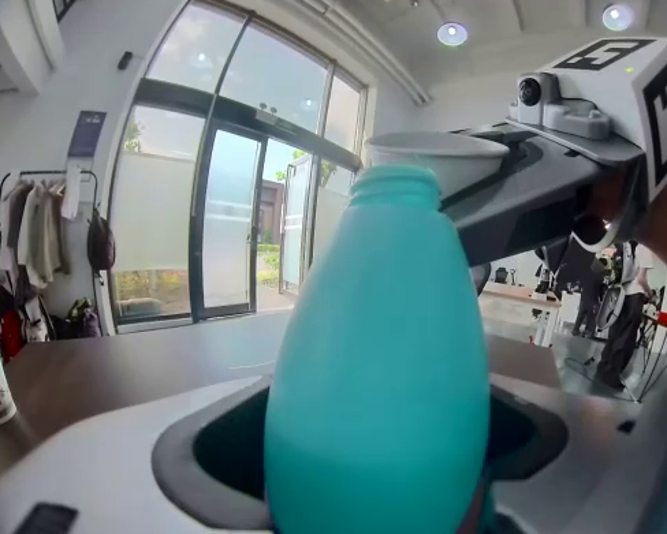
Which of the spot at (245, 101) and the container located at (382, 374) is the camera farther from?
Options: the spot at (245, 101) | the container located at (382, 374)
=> the spot at (245, 101)
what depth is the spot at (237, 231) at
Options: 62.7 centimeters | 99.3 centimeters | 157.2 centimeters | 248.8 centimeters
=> 248.8 centimeters
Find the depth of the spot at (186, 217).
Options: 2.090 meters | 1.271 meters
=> 2.090 meters
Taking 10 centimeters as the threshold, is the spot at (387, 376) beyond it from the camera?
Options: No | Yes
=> No
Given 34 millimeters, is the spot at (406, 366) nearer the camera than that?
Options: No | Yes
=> No
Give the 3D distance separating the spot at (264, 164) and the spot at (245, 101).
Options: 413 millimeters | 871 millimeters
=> 871 millimeters
